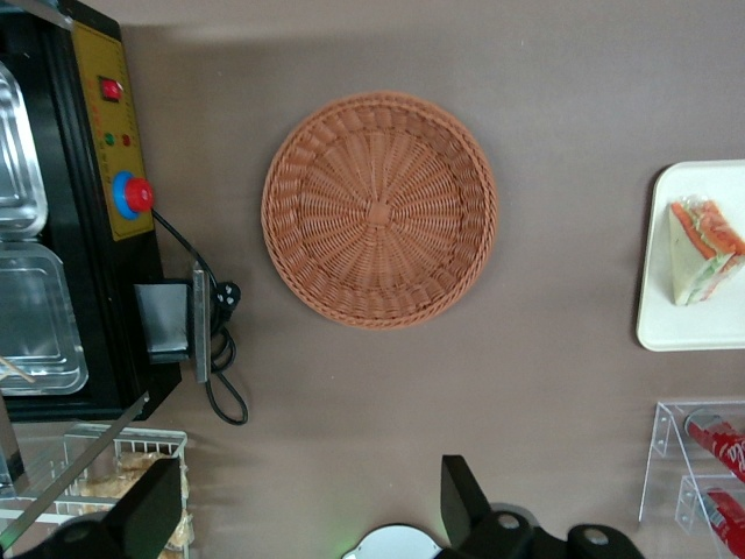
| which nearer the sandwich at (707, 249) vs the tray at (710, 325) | the sandwich |
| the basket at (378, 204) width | 28.8 centimetres |
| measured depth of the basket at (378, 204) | 59.1 centimetres |
